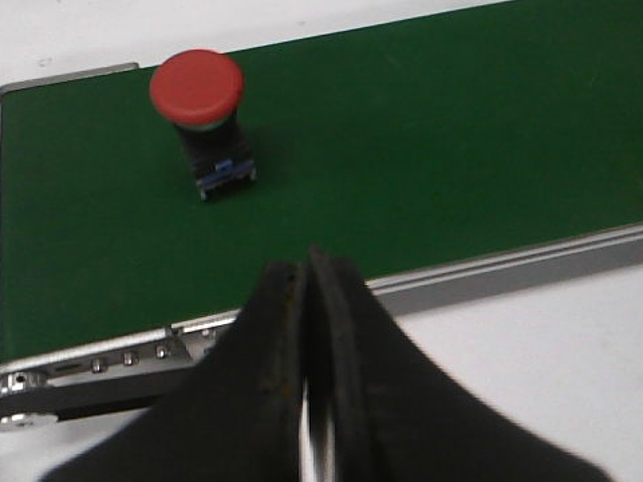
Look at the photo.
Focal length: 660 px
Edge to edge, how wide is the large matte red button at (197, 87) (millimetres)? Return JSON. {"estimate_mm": 37}
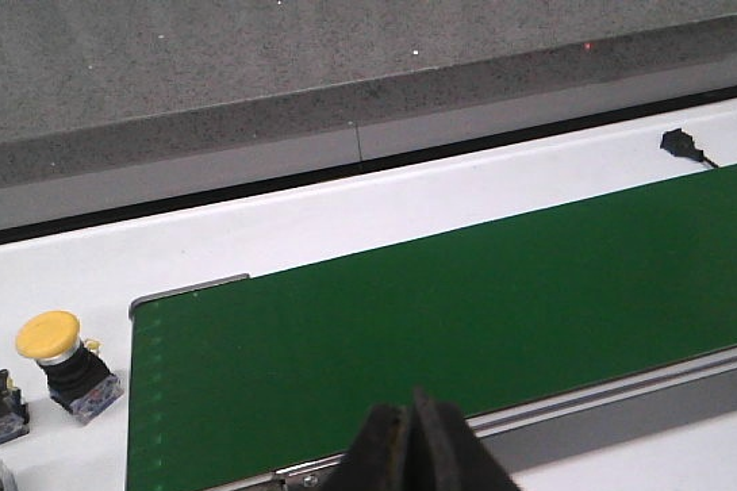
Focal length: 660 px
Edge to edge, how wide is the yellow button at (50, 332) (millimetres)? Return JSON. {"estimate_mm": 37}
